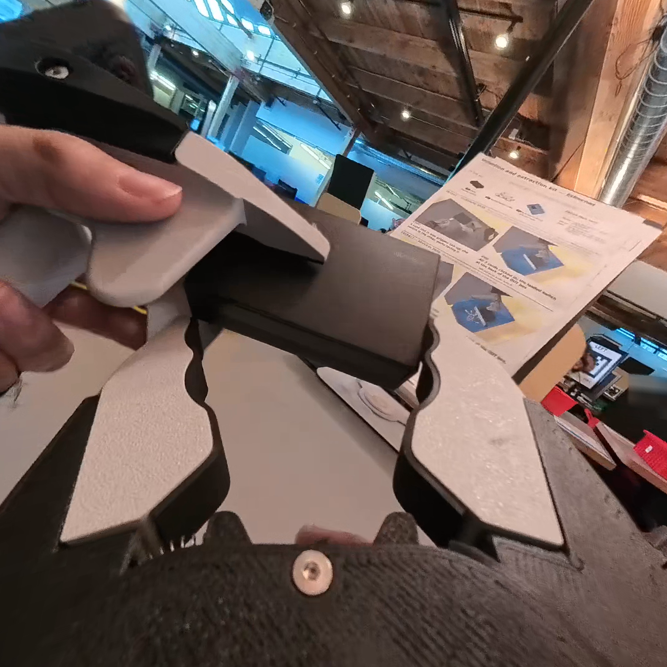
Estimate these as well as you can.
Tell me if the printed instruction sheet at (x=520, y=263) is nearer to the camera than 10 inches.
no
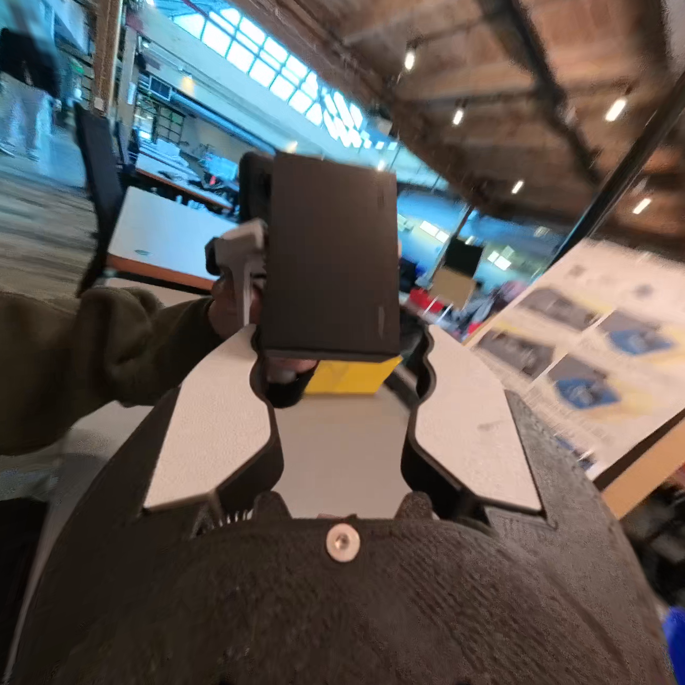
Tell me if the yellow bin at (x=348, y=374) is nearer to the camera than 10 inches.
no
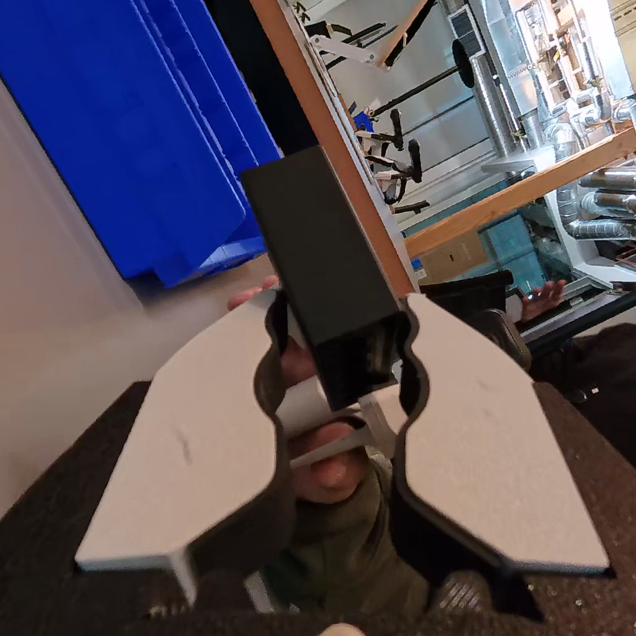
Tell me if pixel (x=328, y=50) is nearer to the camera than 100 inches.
yes
